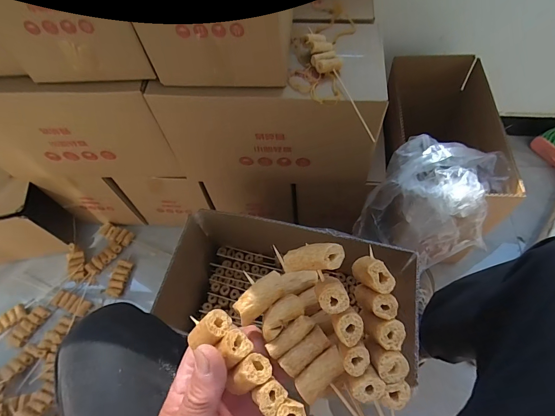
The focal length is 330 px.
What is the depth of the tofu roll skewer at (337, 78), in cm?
49.7
